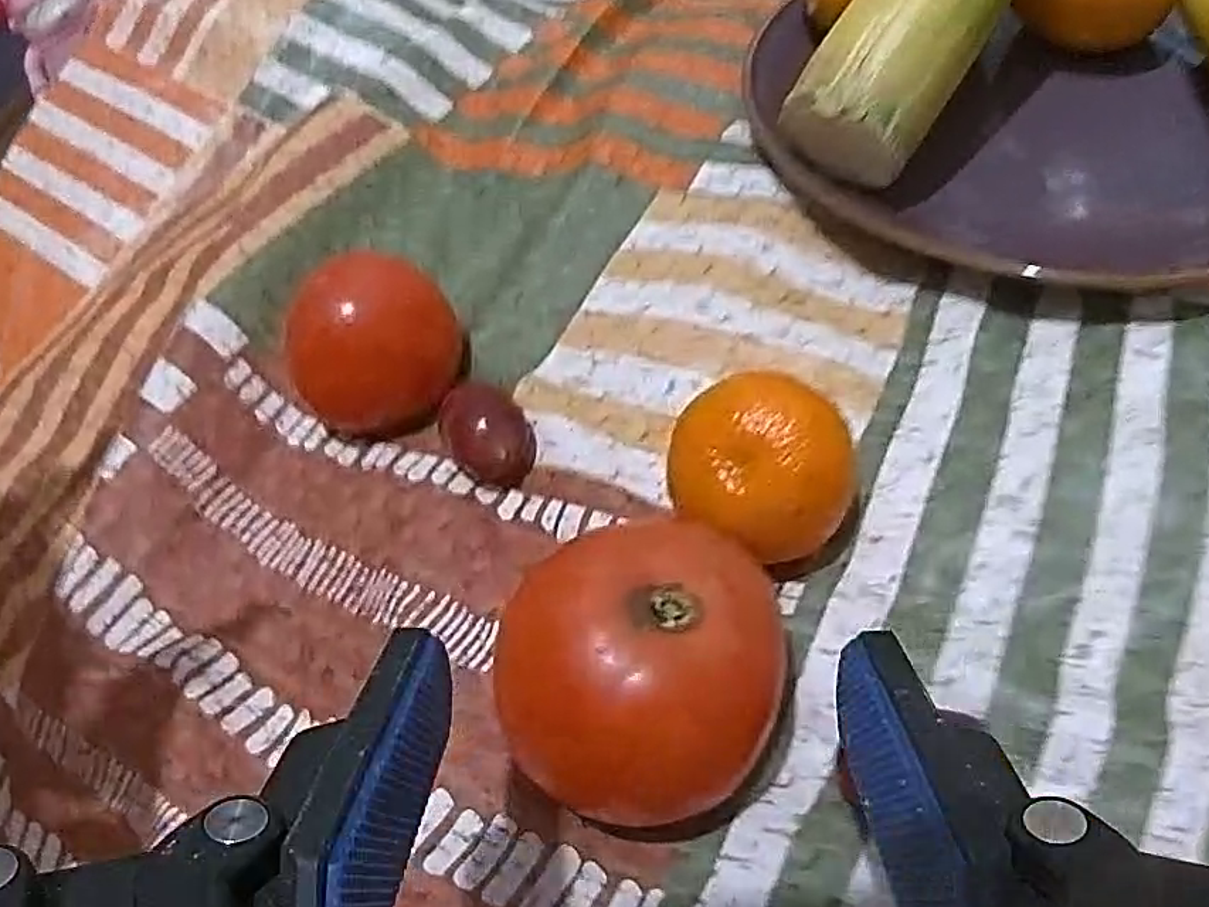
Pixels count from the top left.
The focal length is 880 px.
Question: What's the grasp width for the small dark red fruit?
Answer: Approximately 3 cm.

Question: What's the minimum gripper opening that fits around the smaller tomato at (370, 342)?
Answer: Approximately 4 cm.

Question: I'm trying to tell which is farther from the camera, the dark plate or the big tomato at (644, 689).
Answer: The dark plate.

